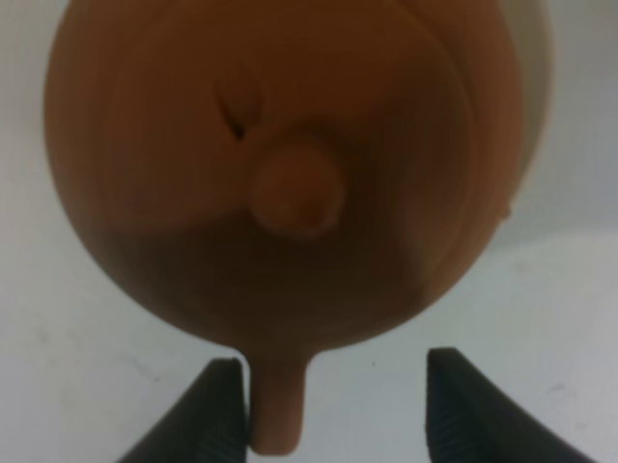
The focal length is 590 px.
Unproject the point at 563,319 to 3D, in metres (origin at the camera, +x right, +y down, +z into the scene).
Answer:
(0.074, 0.026, 0.175)

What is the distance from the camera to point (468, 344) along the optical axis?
0.585 ft

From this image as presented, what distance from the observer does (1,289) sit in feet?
0.56

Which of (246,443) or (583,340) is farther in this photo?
(583,340)

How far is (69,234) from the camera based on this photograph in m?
0.17

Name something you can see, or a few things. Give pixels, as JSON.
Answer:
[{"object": "handle", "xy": [276, 410]}, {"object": "teapot", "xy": [290, 146]}]

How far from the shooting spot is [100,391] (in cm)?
18.5

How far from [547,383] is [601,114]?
83 mm

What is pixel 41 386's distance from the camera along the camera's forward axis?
185mm

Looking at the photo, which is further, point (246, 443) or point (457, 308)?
point (457, 308)

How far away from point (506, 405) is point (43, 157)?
129 mm

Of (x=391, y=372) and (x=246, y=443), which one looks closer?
(x=246, y=443)

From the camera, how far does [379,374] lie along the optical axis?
18.3 centimetres

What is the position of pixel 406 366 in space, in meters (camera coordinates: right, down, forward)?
(0.029, 0.041, 0.181)

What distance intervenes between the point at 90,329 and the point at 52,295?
0.048ft

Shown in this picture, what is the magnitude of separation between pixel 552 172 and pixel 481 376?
80 millimetres

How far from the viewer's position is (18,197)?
0.16m

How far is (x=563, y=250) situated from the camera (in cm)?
16.7
